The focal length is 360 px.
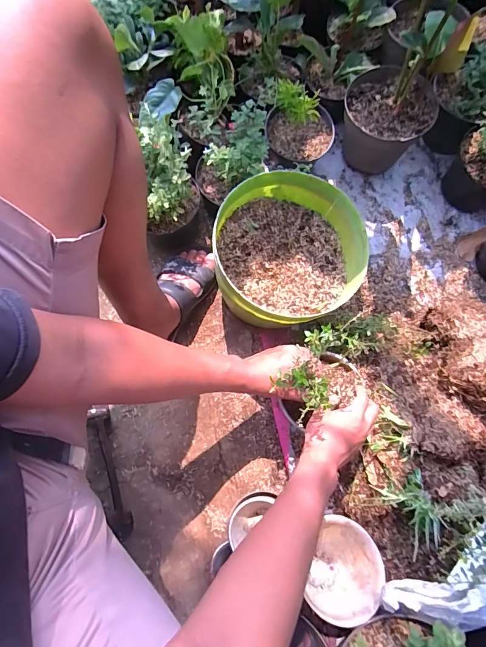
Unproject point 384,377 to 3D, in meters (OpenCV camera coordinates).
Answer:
(0.275, 0.106, 0.696)

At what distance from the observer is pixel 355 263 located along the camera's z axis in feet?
2.093

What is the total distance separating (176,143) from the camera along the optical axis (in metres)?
0.619

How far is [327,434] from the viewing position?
0.512 meters

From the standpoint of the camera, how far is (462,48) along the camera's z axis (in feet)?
1.976

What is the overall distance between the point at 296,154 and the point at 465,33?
33.4 centimetres

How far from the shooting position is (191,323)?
0.765m

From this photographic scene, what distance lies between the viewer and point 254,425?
2.348ft

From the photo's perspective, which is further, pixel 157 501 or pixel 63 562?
pixel 157 501

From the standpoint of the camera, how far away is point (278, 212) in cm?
66.8

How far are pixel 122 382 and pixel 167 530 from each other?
443mm

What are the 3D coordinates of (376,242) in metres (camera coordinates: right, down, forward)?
(0.311, -0.189, 0.834)

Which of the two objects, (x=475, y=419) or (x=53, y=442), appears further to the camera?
(x=475, y=419)

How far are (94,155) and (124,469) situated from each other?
0.584 m

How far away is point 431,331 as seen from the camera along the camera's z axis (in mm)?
688

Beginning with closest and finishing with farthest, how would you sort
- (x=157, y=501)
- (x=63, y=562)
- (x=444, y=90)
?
1. (x=63, y=562)
2. (x=157, y=501)
3. (x=444, y=90)

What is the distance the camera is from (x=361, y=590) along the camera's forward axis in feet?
1.948

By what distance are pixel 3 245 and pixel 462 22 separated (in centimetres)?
75.6

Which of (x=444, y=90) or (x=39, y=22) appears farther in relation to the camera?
(x=444, y=90)

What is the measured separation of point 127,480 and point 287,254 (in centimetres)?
53.7

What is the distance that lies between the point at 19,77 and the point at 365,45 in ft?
2.730

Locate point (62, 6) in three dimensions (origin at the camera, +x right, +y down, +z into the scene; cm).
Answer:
(-14.7, -25.7, 29.1)

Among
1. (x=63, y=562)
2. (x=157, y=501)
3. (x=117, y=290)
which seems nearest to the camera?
(x=63, y=562)
